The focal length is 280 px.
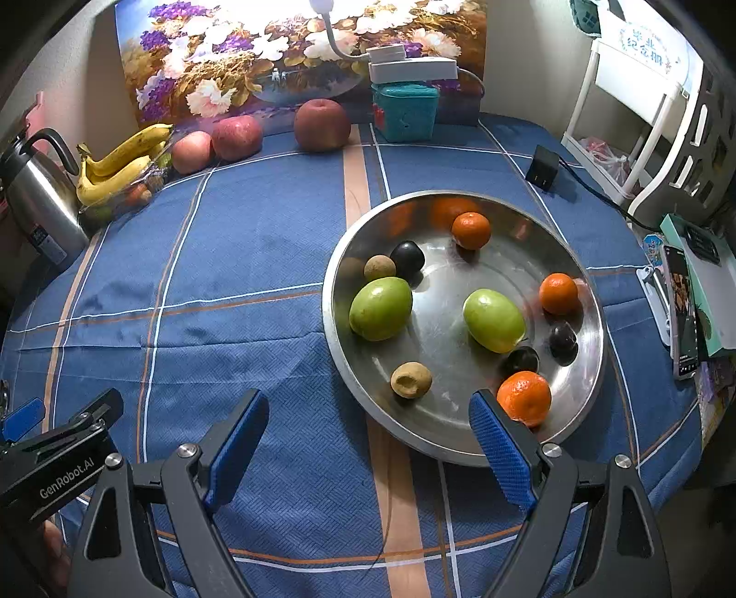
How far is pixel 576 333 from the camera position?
0.198 metres

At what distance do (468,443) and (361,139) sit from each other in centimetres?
39.1

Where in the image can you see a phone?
[682, 312]

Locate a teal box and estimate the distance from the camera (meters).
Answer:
(405,112), 0.300 meters

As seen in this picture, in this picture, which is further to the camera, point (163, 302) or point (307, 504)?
point (163, 302)

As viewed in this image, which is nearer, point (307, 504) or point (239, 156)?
point (307, 504)

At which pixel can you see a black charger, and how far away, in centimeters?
[543,167], 27.9 centimeters

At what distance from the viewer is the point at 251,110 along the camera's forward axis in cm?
33.1

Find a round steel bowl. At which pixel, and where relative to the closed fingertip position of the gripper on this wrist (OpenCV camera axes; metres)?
(593, 368), offset (0.177, 0.004, 0.037)

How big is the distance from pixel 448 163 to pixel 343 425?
1.078ft

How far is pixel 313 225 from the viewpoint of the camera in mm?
263

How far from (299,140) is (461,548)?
18.05 inches

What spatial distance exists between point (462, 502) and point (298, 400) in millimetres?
137

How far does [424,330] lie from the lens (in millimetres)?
215

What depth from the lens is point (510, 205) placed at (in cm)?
23.5

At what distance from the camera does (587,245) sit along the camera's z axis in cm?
25.9

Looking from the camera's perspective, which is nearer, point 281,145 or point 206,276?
point 206,276

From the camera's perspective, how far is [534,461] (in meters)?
0.063

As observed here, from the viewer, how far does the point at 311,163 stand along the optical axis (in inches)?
12.52

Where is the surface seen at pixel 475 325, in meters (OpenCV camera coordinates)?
(0.077, 0.006, 0.189)

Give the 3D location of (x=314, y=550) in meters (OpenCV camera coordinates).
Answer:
(-0.035, 0.157, 0.139)
